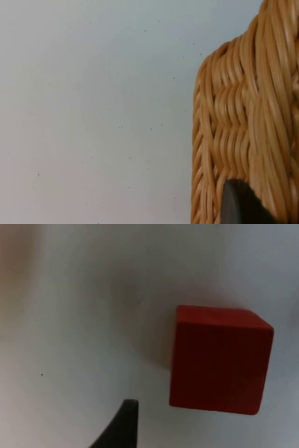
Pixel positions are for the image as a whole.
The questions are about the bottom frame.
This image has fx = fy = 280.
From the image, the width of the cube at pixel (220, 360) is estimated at 2.0 in.
